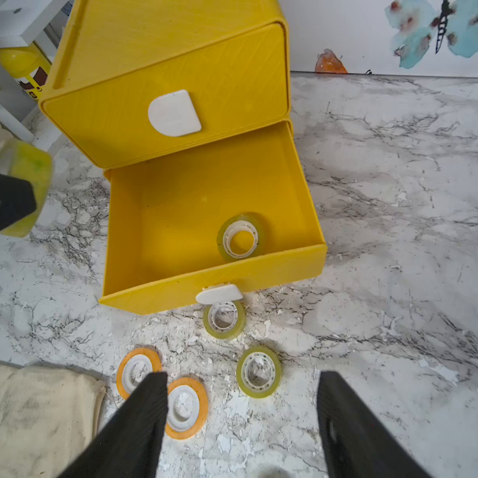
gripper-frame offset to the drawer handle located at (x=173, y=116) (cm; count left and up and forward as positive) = (5, 7, 16)
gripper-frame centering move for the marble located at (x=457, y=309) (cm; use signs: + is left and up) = (-23, -10)
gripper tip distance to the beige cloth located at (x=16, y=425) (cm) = 38
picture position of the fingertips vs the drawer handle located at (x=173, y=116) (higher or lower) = lower
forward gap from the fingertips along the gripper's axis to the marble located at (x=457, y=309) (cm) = 15
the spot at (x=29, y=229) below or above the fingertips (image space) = above
